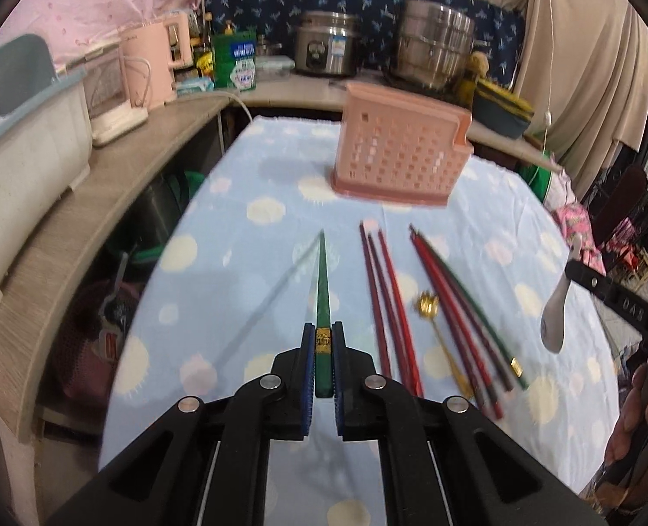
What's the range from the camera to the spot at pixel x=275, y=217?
Looks like 31.6 cm.
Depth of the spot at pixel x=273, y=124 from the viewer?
Approximately 49.5 cm.
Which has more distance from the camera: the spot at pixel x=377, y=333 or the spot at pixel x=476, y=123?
It would be the spot at pixel x=476, y=123.
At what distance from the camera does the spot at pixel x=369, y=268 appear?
Roughly 28.5 cm.
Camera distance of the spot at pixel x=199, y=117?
The depth is 42.6 cm.
